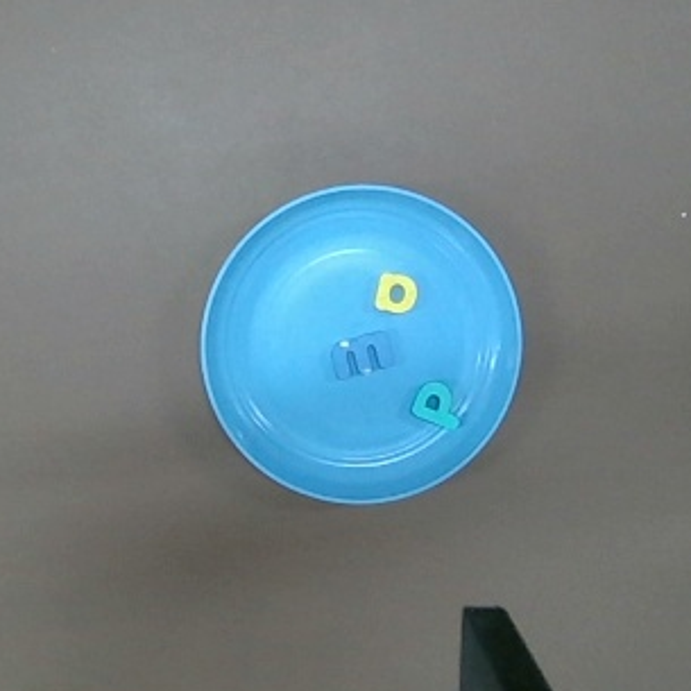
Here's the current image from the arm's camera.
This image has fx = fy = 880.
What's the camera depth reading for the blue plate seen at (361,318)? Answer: 553 millimeters
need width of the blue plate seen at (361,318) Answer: 196 millimeters
